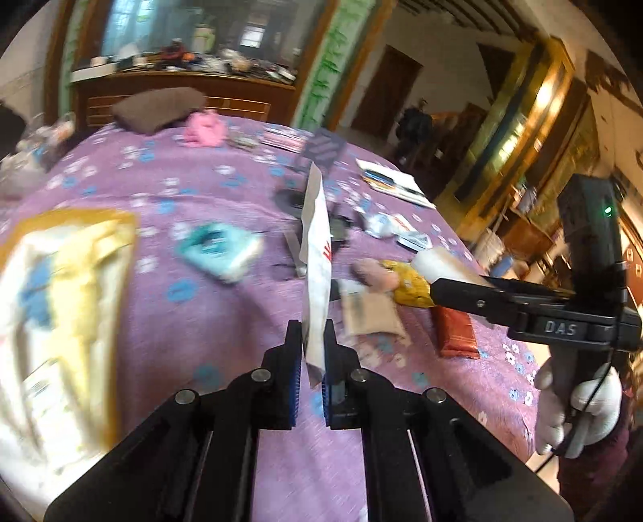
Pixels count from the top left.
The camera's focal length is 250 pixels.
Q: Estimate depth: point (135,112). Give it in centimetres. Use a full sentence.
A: As far as I can tell, point (135,112) is 35.0 cm from the camera.
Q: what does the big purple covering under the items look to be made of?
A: It looks like woven fabric with a flower print.
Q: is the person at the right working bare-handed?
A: No, the visible hand has a pale glove on it.
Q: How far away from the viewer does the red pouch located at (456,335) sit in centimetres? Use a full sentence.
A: In this image, the depth of the red pouch located at (456,335) is roughly 26.5 cm.
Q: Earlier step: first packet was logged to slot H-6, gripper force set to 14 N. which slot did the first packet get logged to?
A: Slot H-6
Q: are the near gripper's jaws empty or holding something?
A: Holding a thin white item
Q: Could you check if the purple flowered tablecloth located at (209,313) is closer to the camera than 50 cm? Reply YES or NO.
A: YES
